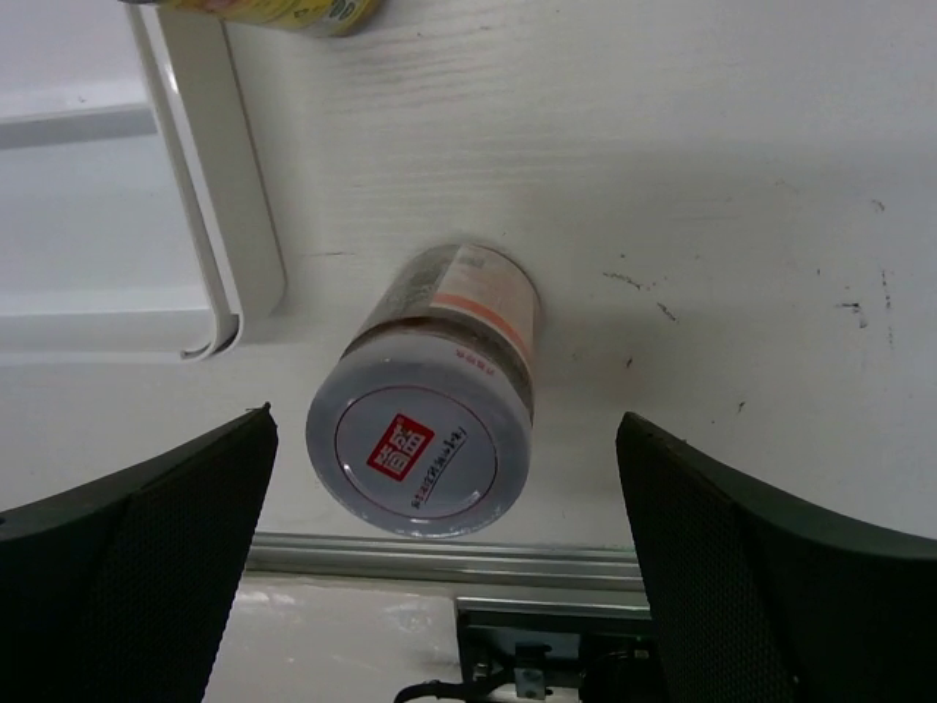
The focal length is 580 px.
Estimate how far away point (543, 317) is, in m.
0.23
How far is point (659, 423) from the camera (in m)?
0.25
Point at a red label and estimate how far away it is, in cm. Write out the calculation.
Position in the image: (404, 440)
Opposite edges: (383, 437), (417, 459)
Span in the image = √((417 − 383)² + (459 − 437)²) = 40 px
Actual span ≈ 1.1 cm
Distance from the camera = focal length × actual span / span in the image = 580 × 1.1 / 40 = 15.9 cm
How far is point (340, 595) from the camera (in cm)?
32.2
